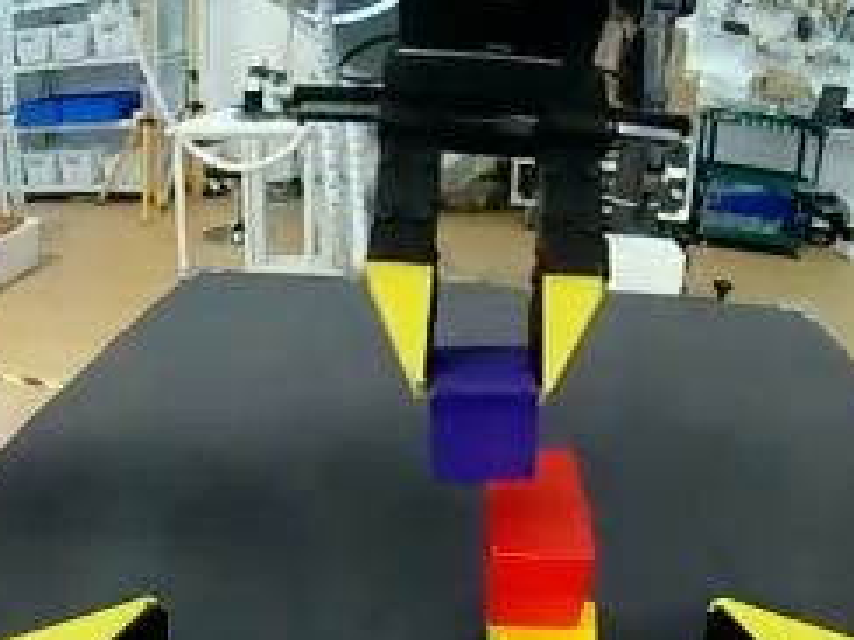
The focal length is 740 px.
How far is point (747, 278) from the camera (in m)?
3.44
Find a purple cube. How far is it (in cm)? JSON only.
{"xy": [481, 414], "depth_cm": 20.5}
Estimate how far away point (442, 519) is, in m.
0.41
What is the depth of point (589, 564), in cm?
20.7
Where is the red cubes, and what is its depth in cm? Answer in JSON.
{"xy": [540, 547], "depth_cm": 21.1}
